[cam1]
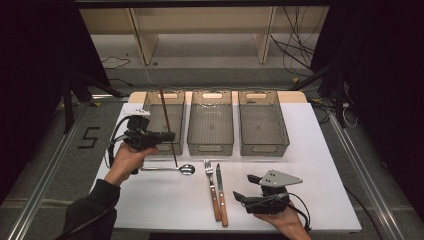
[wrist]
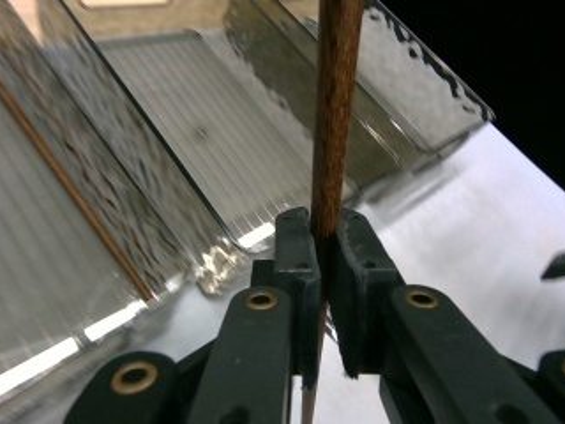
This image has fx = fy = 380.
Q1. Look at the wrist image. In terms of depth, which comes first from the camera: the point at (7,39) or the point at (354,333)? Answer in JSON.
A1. {"answer": "point at (354,333)"}

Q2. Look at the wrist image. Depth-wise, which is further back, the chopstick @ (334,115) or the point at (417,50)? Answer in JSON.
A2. {"answer": "point at (417,50)"}

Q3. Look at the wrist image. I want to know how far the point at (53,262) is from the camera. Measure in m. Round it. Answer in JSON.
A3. {"answer_m": 0.23}

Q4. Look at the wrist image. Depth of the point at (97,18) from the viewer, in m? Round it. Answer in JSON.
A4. {"answer_m": 0.33}

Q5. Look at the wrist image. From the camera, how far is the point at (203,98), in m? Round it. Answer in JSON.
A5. {"answer_m": 0.35}

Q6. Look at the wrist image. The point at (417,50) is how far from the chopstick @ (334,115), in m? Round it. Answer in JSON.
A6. {"answer_m": 0.41}

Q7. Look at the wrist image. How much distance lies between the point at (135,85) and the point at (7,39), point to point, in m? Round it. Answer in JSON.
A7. {"answer_m": 0.10}

